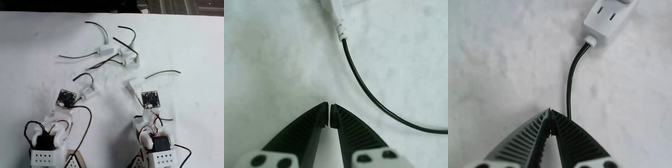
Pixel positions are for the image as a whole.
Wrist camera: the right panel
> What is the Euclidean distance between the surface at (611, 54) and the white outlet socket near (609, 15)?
approx 3.0 centimeters
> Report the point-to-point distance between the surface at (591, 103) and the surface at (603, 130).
2.3 centimeters
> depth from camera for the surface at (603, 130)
Approximately 12.3 centimeters.
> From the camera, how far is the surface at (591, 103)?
12.7 centimeters from the camera.
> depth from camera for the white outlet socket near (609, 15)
12.3 centimeters, roughly.
